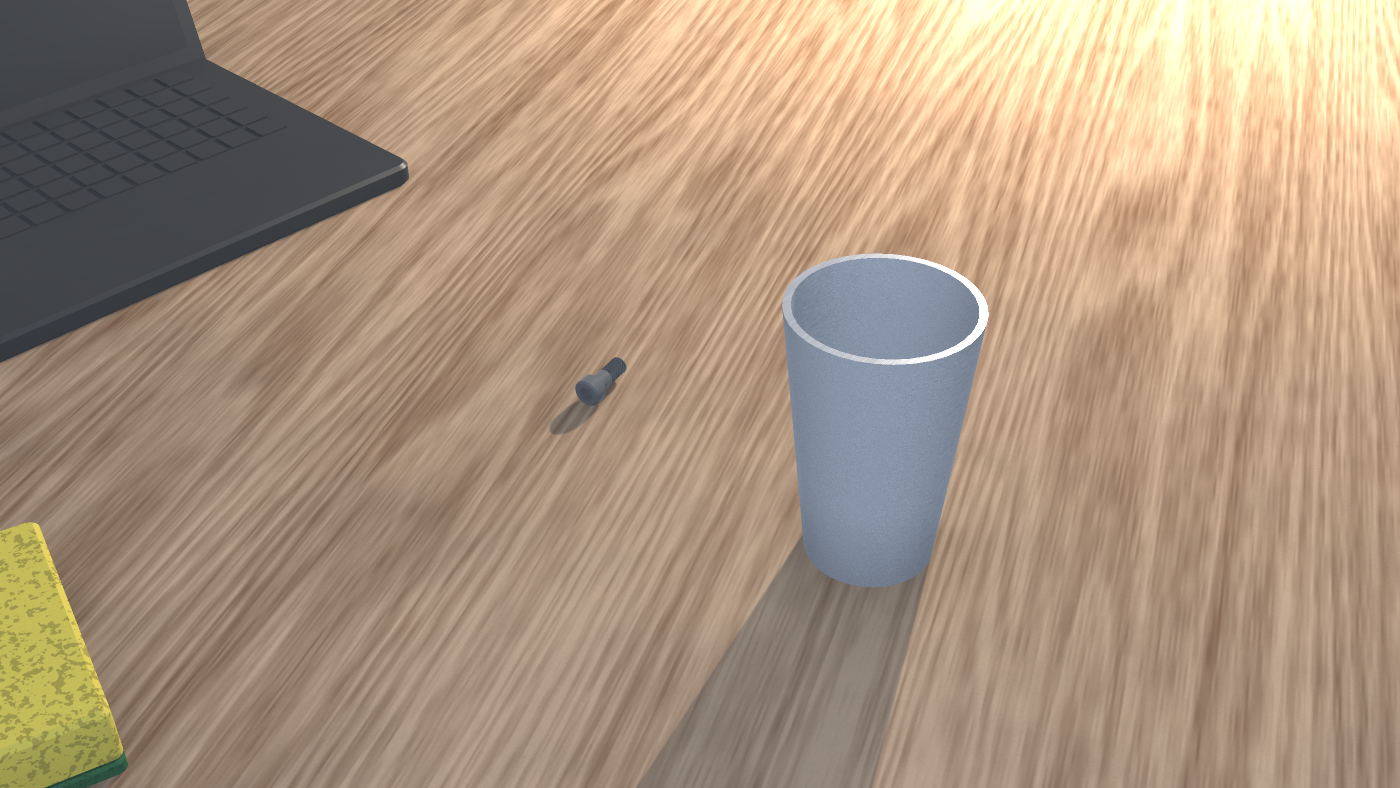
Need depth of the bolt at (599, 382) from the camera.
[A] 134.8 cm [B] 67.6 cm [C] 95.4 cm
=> B
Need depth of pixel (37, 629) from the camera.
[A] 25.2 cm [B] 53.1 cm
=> B
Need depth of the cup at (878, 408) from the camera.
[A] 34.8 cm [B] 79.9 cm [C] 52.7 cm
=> C
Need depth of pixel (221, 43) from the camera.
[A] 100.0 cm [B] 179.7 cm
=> A
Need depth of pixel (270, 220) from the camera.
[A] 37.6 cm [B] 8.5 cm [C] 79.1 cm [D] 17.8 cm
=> C
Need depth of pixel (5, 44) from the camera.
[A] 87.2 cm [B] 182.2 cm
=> A
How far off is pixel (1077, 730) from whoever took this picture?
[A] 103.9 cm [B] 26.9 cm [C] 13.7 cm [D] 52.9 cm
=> D
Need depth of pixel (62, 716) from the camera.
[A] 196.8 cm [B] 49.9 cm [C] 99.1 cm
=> B
